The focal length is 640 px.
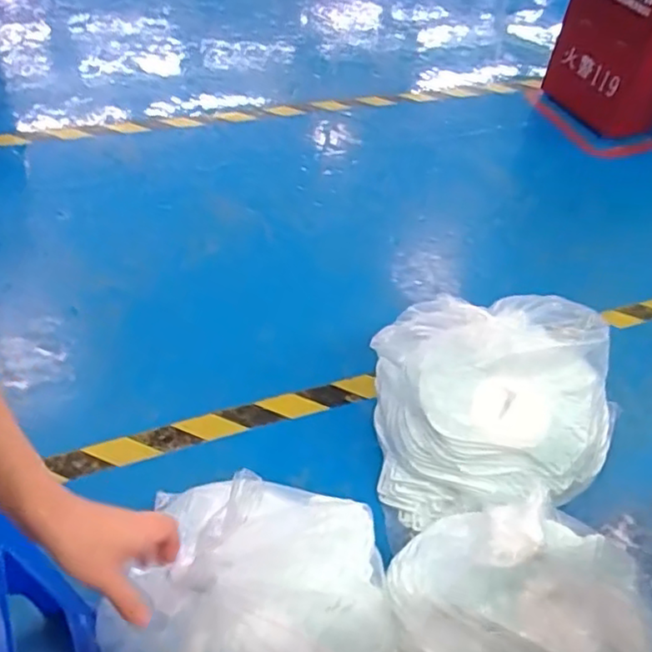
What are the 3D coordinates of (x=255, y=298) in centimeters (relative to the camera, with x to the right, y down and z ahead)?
(-15.5, -6.0, 141.9)

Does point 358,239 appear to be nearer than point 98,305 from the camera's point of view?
No

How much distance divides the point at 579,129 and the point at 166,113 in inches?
50.28

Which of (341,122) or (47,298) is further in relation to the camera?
(341,122)

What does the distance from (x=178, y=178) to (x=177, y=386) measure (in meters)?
0.609

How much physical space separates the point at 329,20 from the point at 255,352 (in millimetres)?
1610

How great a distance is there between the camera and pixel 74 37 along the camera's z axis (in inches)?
90.03

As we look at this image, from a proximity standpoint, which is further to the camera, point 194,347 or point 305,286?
point 305,286

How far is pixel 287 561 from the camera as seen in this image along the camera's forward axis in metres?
0.690

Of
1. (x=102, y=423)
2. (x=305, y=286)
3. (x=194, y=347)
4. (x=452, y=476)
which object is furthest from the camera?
(x=305, y=286)

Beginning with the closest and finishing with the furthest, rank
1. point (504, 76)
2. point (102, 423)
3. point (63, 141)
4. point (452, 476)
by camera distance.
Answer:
point (452, 476), point (102, 423), point (63, 141), point (504, 76)

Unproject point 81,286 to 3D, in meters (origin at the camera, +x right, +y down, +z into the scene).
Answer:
(-0.506, -0.082, 1.333)

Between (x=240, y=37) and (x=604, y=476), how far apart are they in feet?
5.763

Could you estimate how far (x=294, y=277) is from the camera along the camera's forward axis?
1473 millimetres

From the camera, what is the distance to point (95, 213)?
1.478 meters

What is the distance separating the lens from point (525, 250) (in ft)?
5.324

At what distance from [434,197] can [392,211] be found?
0.484 ft

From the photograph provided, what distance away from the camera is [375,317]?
1.293 m

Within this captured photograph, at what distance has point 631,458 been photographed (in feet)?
3.887

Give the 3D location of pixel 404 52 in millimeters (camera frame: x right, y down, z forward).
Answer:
(282, -982, 2312)

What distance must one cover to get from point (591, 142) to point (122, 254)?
4.820ft

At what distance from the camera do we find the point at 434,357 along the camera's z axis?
0.934 m

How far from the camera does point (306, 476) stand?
3.576 ft
